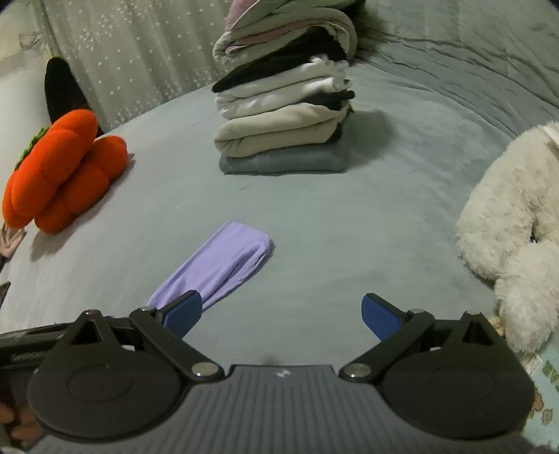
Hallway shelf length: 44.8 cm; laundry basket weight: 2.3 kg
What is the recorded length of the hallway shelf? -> The recorded length of the hallway shelf is 44.8 cm.
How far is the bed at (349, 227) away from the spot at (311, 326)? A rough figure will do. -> Straight line: 11cm.
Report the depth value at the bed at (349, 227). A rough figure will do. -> Depth: 26cm.
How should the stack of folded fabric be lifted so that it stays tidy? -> Support it from underneath with both hands
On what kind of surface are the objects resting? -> The objects are resting on a bed covered with a grey sheet.
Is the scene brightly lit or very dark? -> Brightly lit
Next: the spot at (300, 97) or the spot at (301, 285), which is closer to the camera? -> the spot at (301, 285)
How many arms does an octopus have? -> Eight arms
